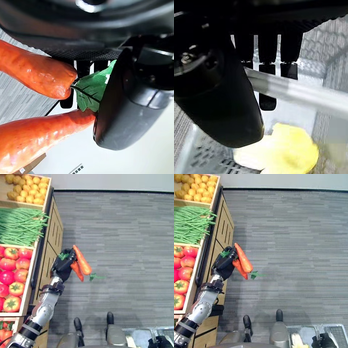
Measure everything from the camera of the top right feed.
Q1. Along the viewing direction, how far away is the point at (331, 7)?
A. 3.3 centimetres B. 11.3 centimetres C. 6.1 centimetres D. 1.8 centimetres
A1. C

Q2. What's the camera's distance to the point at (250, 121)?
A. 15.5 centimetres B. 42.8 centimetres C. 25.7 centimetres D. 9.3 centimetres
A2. D

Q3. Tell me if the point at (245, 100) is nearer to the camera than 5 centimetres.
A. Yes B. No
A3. B

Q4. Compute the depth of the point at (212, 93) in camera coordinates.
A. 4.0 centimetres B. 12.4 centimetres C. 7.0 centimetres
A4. C

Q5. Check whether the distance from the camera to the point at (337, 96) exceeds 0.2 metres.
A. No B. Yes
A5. A

